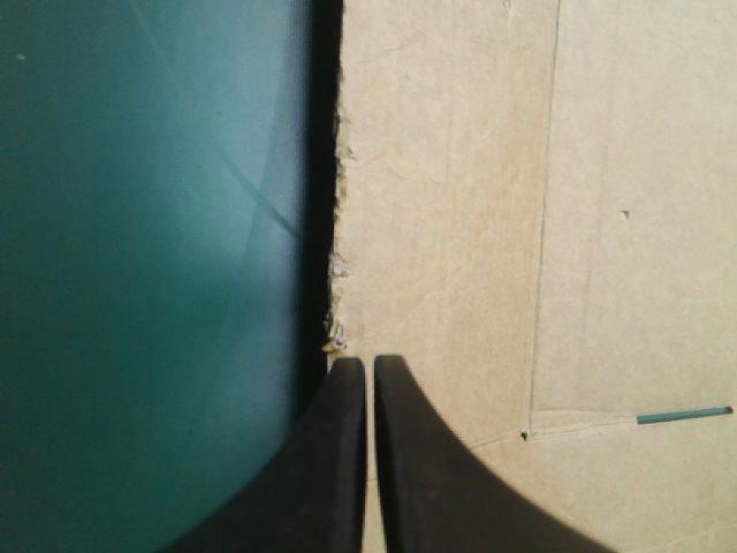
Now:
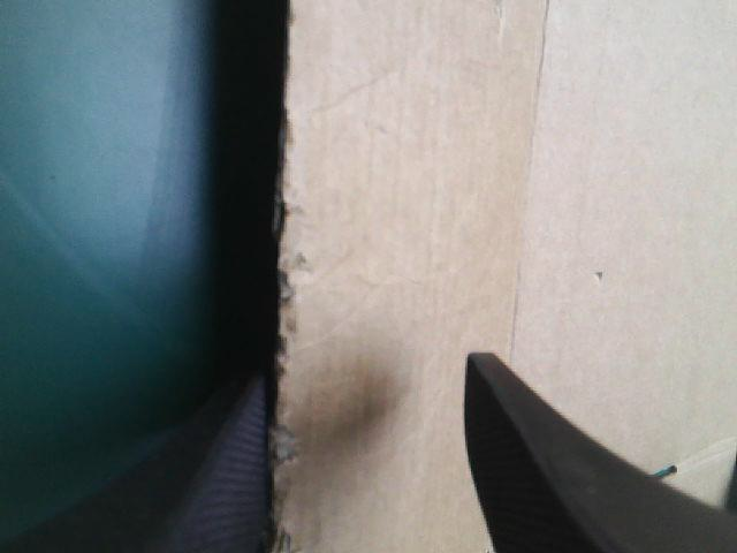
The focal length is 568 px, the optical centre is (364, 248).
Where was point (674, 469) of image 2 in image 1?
[730, 410]
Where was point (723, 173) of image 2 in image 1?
out of view
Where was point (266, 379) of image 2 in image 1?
on the gripper
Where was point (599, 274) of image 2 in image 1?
[625, 213]
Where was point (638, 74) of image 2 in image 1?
[653, 50]
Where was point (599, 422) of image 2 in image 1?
[635, 342]
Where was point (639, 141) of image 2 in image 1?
[659, 104]
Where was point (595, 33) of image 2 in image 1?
[607, 20]
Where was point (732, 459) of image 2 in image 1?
out of view
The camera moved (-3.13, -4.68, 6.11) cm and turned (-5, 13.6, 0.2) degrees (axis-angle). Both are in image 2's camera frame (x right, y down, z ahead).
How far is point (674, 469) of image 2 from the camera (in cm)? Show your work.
Same point in image 1: (730, 410)
Lens distortion: small
Without the rotation = (730, 410) rotated by (5, -13.6, -0.2) degrees = (557, 342)
Shift in y = 342 - 469 = -127 px
Pixels from centre = 342 - 248 = 94 px
Depth = (focal length * move down - pixels from centre * move ahead) / shift = (568 * (-4.68) - 94 * 6.11) / (-127) = (-2658.24 - 574.34) / (-127) = -3232.58 / (-127) = 25.5 cm
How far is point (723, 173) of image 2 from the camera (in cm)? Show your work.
Same point in image 1: out of view, so can't triangulate
Estimated depth: about 23.6 cm
